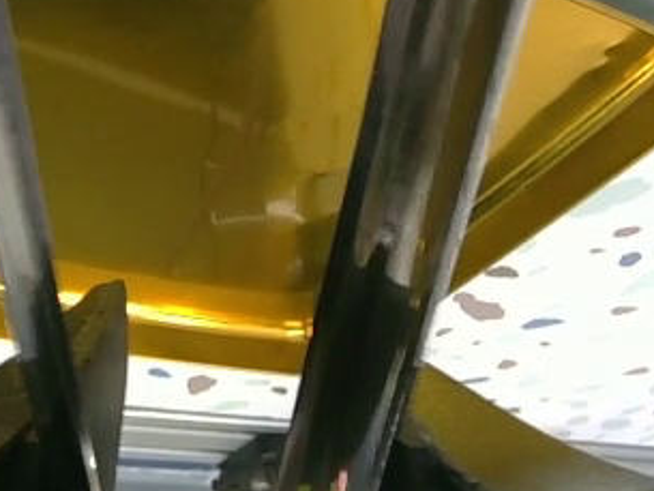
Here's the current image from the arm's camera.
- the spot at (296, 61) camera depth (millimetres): 180
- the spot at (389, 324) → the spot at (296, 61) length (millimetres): 116
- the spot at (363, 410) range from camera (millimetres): 83
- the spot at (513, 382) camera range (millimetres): 383
